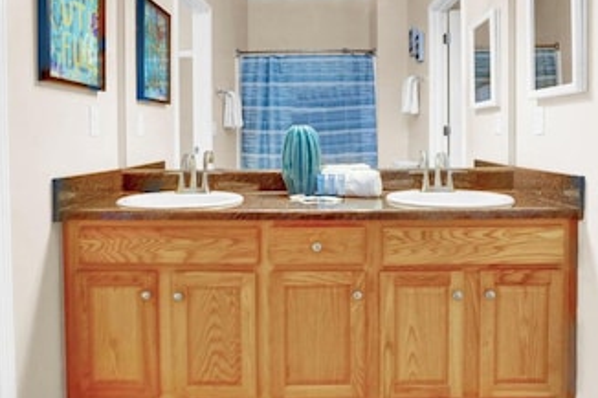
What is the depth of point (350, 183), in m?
2.389
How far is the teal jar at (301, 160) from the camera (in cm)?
243.2
